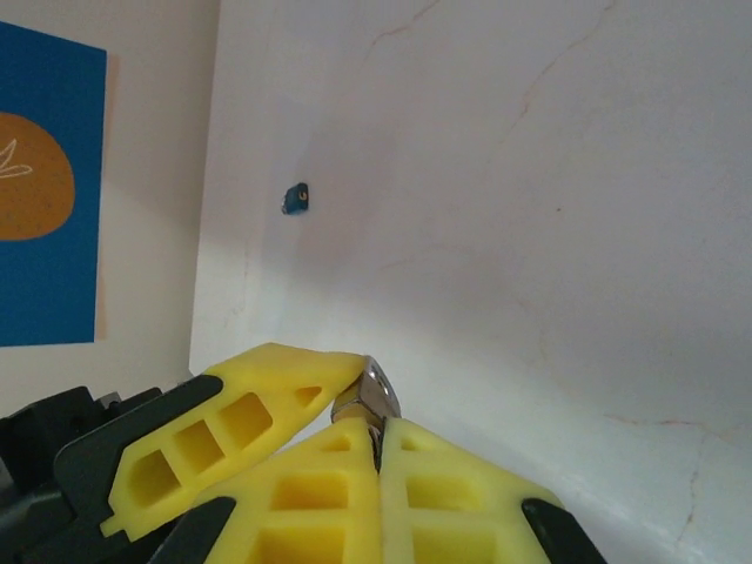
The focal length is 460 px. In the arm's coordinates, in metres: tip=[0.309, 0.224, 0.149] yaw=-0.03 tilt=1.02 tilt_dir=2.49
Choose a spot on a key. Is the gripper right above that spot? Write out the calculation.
Key: pixel (371, 397)
Going straight down, the gripper lands at: (667, 382)
Offset right in the image ≈ -0.013 m
Offset up in the image ≈ 0.007 m, after correcting for the viewing angle (in raw pixels, the point is below the landing spot)
Image right, in the arm's axes = (cos(yaw), sin(yaw)) = (cos(-0.03), sin(-0.03)) = (1.000, -0.030)
Image up, in the arm's axes = (-sin(yaw), cos(yaw)) = (0.030, 1.000)
Move = offset right × image right + offset up × image up = -0.013 × (1.000, -0.030) + 0.007 × (0.030, 1.000) = (-0.013, 0.007) m
Target = tip + move = (0.309, 0.224) + (-0.013, 0.007) = (0.296, 0.231) m
Length of the move = √((-0.013)² + 0.007²) = 0.015 m
Lined up (within 0.02 m)? 0.015 < 0.02, so yes
